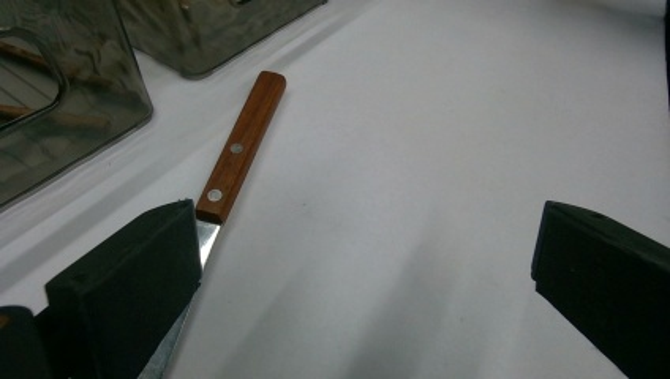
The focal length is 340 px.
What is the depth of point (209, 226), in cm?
14.0
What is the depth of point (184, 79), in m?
0.197
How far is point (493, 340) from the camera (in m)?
0.130
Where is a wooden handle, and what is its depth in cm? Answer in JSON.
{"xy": [217, 198], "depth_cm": 14.2}
